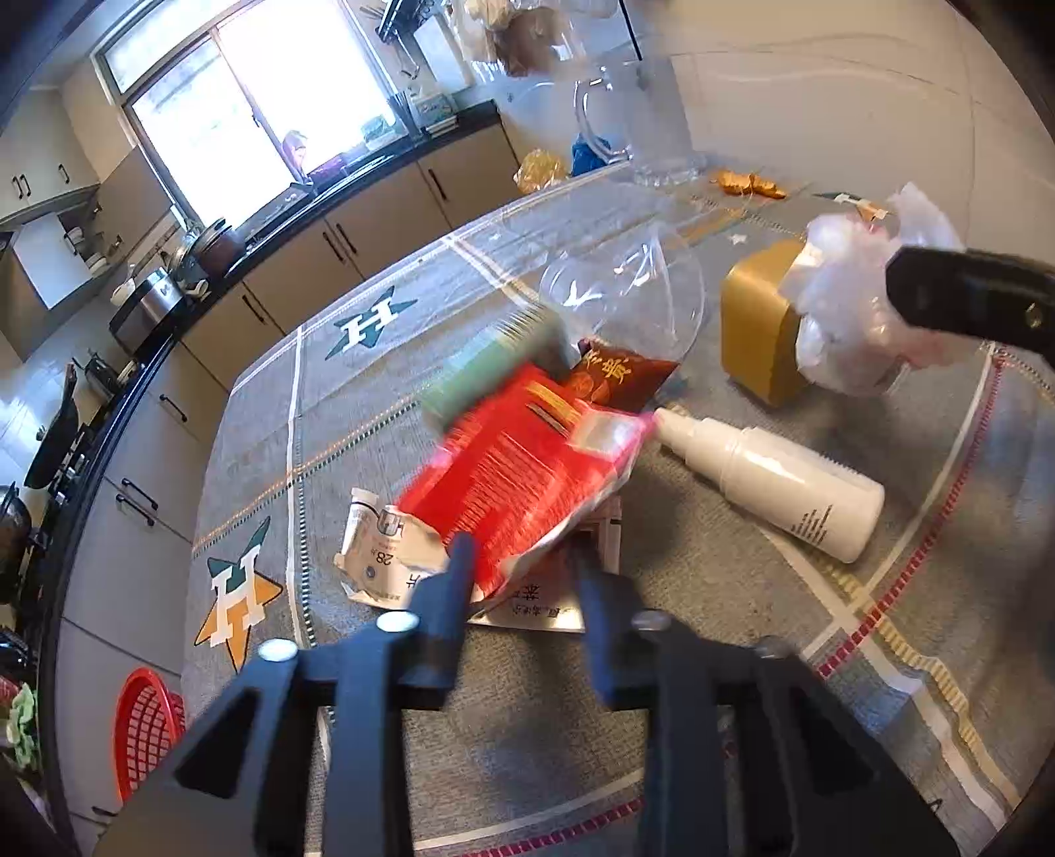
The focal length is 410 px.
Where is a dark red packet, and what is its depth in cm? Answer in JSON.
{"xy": [620, 375], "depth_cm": 16.6}
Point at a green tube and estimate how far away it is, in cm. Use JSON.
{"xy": [488, 370], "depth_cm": 15.6}
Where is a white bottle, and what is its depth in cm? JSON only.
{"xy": [771, 480], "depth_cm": 11.7}
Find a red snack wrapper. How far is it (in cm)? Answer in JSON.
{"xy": [522, 462], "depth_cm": 13.1}
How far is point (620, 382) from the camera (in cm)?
16.5
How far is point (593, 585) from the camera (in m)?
0.10
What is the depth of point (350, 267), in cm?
125.2
